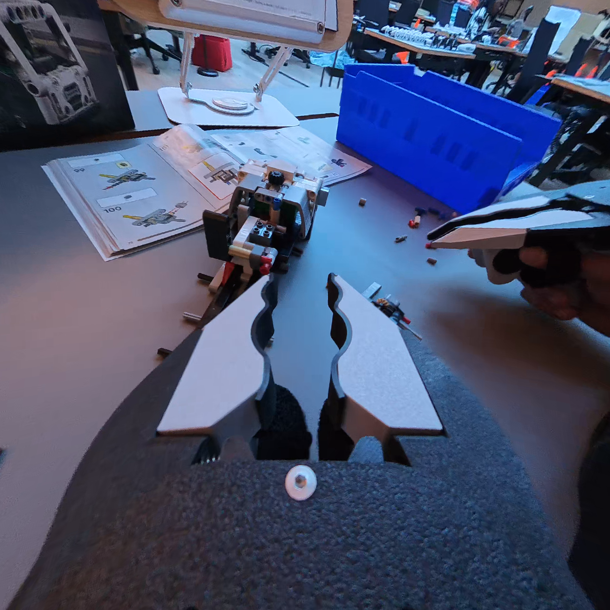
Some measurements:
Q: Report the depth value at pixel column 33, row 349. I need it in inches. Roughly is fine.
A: approximately 7 in
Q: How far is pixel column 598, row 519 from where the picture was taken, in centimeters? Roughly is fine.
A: approximately 16 cm
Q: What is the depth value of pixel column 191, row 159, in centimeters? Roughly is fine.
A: approximately 31 cm
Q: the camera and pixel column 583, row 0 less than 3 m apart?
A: no
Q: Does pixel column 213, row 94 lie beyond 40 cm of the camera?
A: yes
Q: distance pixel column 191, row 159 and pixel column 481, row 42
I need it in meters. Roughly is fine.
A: approximately 4.53 m
